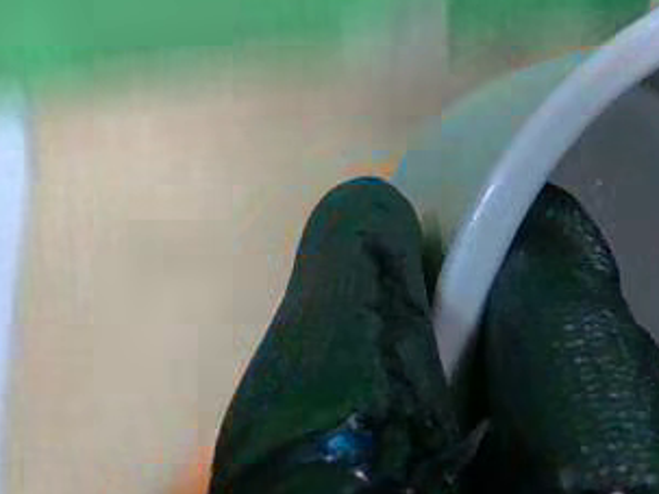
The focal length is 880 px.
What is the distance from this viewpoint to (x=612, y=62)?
0.07 metres

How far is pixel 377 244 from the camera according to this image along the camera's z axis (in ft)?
0.25

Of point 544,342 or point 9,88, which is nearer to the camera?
point 544,342

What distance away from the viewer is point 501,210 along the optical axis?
0.228 feet

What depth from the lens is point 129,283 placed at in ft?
0.89

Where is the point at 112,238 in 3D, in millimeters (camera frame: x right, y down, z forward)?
(-69, -3, 284)

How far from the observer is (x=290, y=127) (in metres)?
0.31

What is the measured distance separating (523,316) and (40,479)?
19.4 centimetres

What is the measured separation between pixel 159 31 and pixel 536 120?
0.900ft

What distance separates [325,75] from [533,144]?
26.2 centimetres

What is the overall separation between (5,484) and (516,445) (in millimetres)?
200

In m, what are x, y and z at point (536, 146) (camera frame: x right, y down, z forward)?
(0.016, -0.008, 0.068)

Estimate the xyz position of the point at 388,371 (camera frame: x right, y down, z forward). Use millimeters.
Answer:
(4, 8, 62)

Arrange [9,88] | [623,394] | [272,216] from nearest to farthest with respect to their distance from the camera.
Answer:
[623,394]
[272,216]
[9,88]

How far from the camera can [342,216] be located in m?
0.08

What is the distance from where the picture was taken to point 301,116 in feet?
1.02

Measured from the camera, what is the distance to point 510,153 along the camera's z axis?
69 millimetres

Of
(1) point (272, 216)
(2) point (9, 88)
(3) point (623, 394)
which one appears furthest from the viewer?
(2) point (9, 88)

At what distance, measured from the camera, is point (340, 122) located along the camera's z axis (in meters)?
0.31

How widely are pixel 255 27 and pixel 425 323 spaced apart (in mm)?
271

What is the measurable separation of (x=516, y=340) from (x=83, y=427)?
0.640 feet

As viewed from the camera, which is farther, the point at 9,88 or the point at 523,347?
the point at 9,88
